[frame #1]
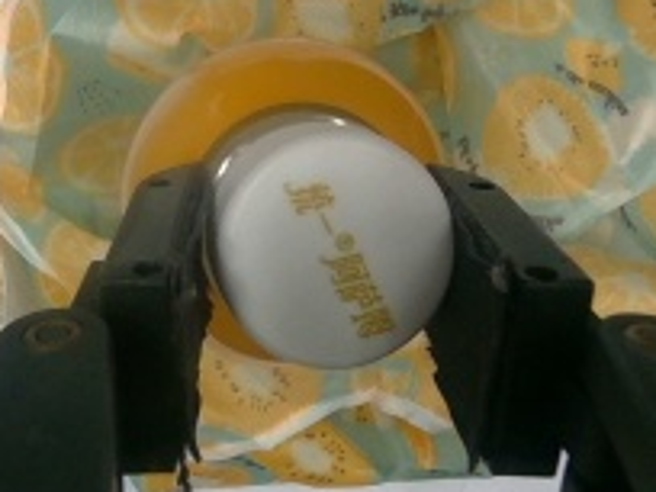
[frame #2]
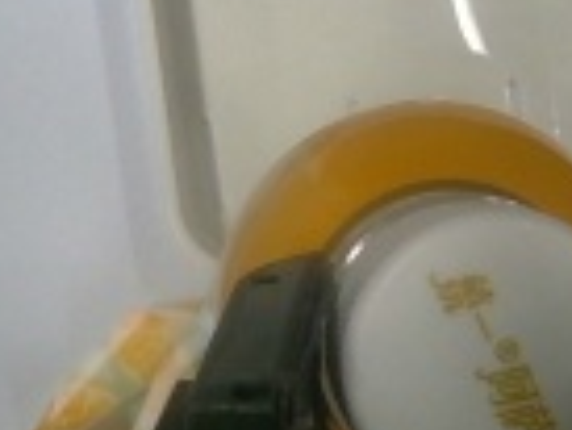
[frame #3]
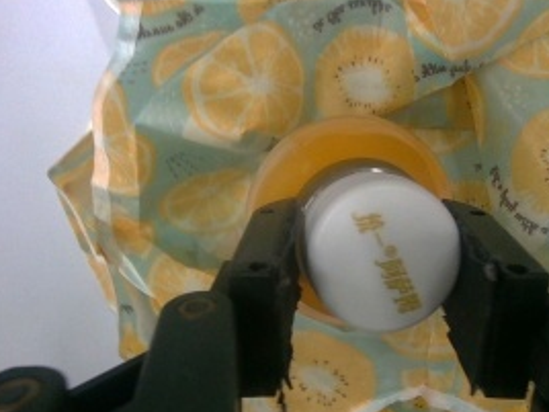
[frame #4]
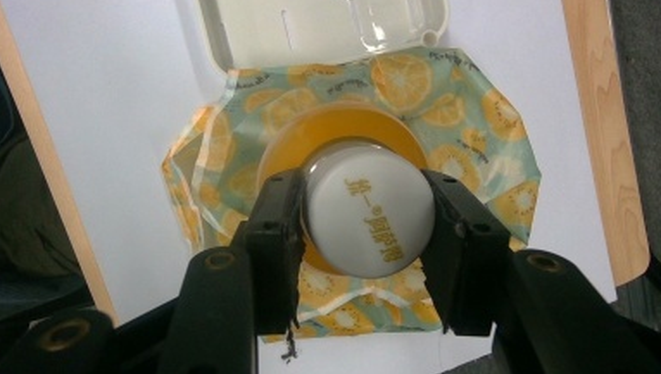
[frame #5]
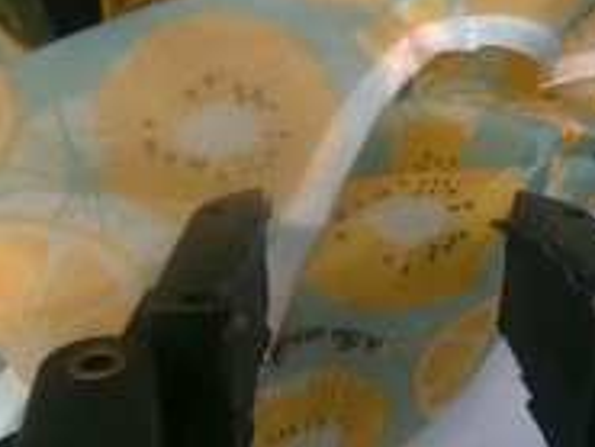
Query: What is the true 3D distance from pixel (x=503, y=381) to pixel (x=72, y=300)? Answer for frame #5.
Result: 0.131 metres
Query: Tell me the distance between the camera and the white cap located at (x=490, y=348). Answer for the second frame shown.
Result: 0.088 metres
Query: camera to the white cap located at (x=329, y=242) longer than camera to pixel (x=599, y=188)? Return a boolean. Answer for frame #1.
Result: false
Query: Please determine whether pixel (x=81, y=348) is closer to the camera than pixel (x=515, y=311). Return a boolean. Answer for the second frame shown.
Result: false
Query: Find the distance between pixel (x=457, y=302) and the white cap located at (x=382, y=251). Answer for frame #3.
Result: 0.020 metres
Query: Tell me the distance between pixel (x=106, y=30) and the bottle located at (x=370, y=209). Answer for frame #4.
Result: 0.320 metres
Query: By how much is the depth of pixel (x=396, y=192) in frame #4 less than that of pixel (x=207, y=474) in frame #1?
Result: 0.198 metres
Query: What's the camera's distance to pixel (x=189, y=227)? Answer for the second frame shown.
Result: 0.325 metres
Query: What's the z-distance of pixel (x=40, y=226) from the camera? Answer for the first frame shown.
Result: 0.251 metres
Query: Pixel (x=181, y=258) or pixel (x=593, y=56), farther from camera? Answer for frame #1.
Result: pixel (x=593, y=56)
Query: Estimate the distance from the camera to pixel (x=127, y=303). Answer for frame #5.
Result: 0.125 metres
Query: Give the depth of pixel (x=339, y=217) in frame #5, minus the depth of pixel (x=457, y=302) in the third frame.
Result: 0.055 metres
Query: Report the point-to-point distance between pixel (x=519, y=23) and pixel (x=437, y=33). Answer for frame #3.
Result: 0.036 metres
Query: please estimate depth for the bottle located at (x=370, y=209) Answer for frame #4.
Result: 0.090 metres
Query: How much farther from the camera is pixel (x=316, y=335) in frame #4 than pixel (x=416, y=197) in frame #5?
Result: 0.191 metres
